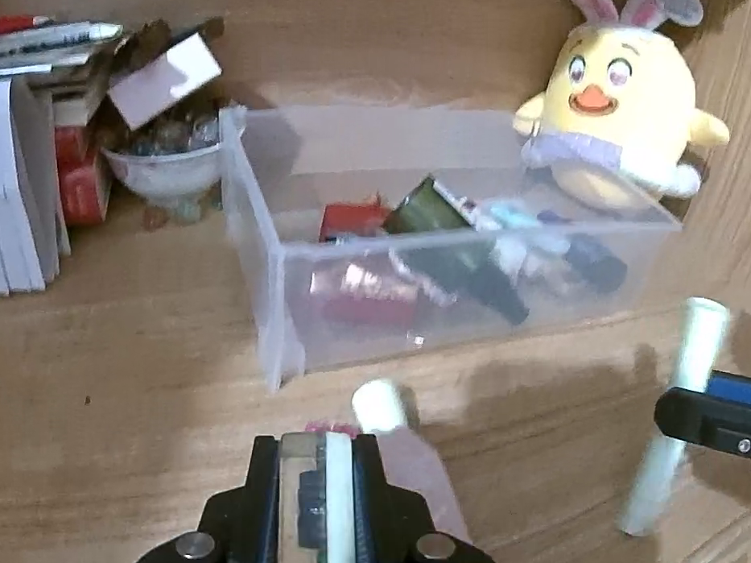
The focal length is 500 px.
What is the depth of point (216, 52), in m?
0.346
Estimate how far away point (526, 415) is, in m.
0.229
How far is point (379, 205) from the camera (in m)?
0.352
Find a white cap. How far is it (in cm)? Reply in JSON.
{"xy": [378, 403], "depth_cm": 20.6}
